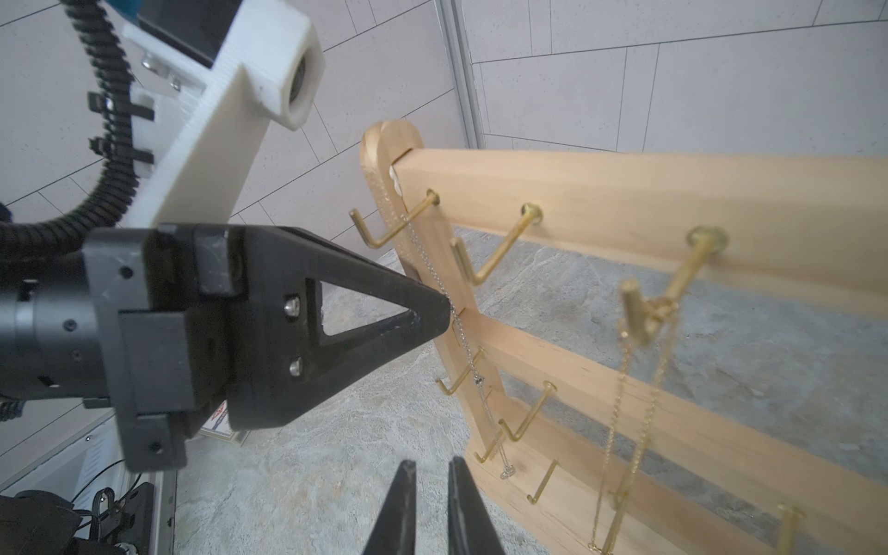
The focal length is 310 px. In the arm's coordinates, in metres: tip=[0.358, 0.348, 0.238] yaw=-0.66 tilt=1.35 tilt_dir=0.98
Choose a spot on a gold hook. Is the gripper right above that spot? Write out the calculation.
Gold hook: at (532, 212)
Where the gripper would land: below the image
Offset right in the image ~ 0.044 m
Offset up in the image ~ 0.042 m
Image right, in the arm's axes = (cos(yaw), sin(yaw)) = (cos(-0.66), sin(-0.66)) = (0.790, -0.613)
Image up, in the arm's axes = (-sin(yaw), cos(yaw)) = (0.613, 0.790)
Move = offset right * image right + offset up * image up = 0.044 * (0.790, -0.613) + 0.042 * (0.613, 0.790) = (0.061, 0.006) m
Goal = tip + move = (0.358, 0.348) + (0.061, 0.006) = (0.419, 0.354) m
Length of the move = sqrt(0.061**2 + 0.006**2) = 0.061 m
Lined up (within 0.02 m)? 0.061 >= 0.02, so no
